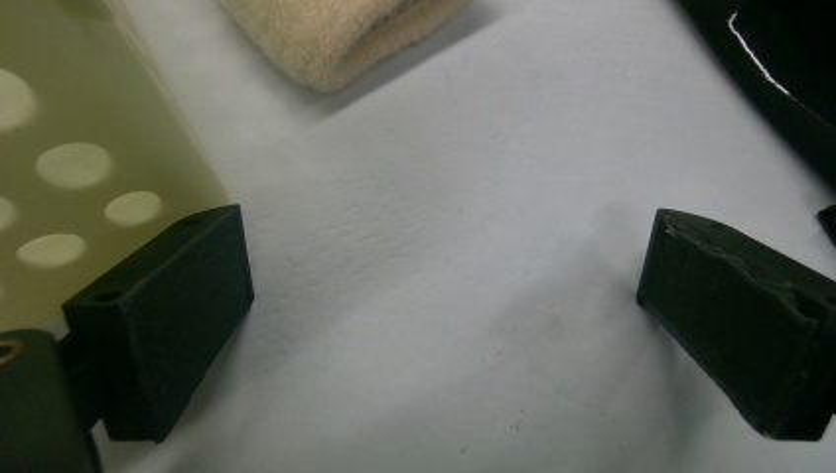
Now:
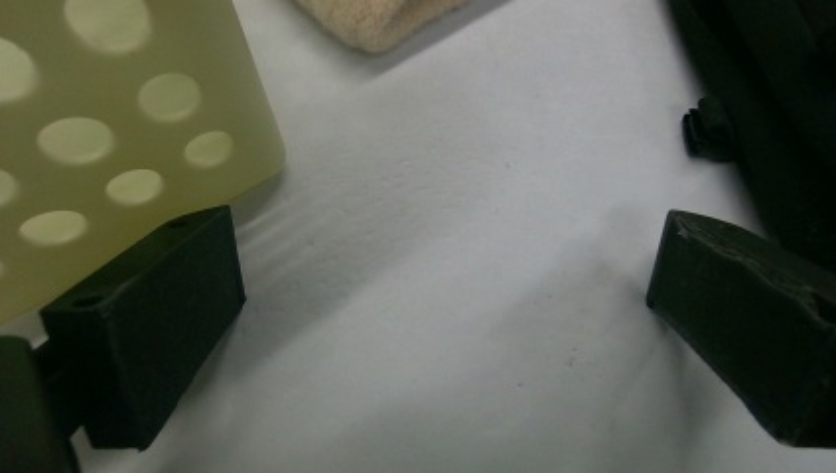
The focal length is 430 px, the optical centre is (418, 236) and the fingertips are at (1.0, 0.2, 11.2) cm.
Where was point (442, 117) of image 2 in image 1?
[395, 158]
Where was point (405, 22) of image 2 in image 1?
[358, 60]
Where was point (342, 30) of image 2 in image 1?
[291, 70]
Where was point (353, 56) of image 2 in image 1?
[306, 95]
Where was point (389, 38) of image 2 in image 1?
[340, 77]
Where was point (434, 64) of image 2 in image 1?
[389, 102]
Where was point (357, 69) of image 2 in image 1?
[310, 109]
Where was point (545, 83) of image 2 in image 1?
[504, 120]
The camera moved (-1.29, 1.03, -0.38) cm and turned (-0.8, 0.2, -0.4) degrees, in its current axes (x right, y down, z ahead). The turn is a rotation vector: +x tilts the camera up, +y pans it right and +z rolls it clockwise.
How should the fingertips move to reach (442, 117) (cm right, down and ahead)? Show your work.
Same point in image 1: (395, 158)
Lens distortion: small
With the camera's turn undone = (395, 158) rotated by (0.8, -0.2, 0.4) degrees = (394, 152)
Parallax in x = 394 - 442 = -48 px
Pixels from centre = 394 - 418 = -24 px
Depth = (focal length * move right - pixels from centre * move ahead) / parallax = (430 * (-1.29) - (-24) * (-0.38)) / (-48) = (-554.7 - 9.12) / (-48) = -563.82 / (-48) = 11.7 cm
Right of the camera = (x - centre x) * depth / focal length = (442 - 418) * 11.7 / 430 = 0.7 cm
Down from the camera = (y - centre y) * depth / focal length = (117 - 236) * 11.7 / 430 = -3.2 cm
Offset = (right, down, depth) - fingertips = (0.7, -3.2, 11.7) - (1.0, 0.2, 11.2) = (-0.3, -3.4, 0.5) cm
Between the fingers? no
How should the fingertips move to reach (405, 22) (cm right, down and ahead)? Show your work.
Same point in image 1: (358, 60)
Lens distortion: small
With the camera's turn undone = (358, 60) rotated by (0.8, -0.2, 0.4) degrees = (357, 52)
Parallax in x = 357 - 405 = -48 px
Pixels from centre = 357 - 418 = -61 px
Depth = (focal length * move right - pixels from centre * move ahead) / parallax = (430 * (-1.29) - (-61) * (-0.38)) / (-48) = (-554.7 - 23.18) / (-48) = -577.88 / (-48) = 12.0 cm
Right of the camera = (x - centre x) * depth / focal length = (405 - 418) * 12.0 / 430 = -0.4 cm
Down from the camera = (y - centre y) * depth / focal length = (22 - 236) * 12.0 / 430 = -6.0 cm
Offset = (right, down, depth) - fingertips = (-0.4, -6.0, 12.0) - (1.0, 0.2, 11.2) = (-1.4, -6.2, 0.8) cm
Between the fingers? no
